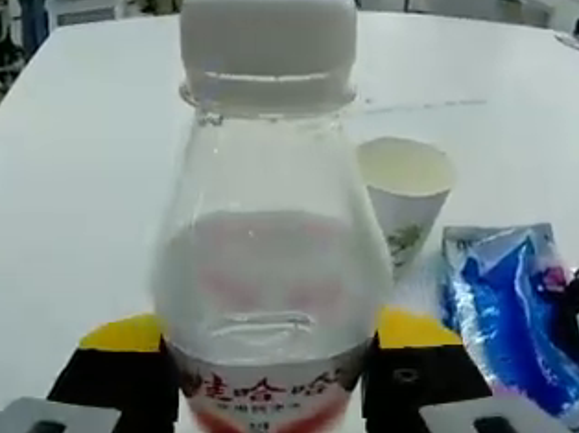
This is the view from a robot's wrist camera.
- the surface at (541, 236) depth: 27.0 centimeters
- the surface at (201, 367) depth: 8.1 centimeters
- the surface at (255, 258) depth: 7.1 centimeters
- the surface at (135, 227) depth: 29.2 centimeters
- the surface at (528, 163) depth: 41.1 centimeters
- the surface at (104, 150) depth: 37.0 centimeters
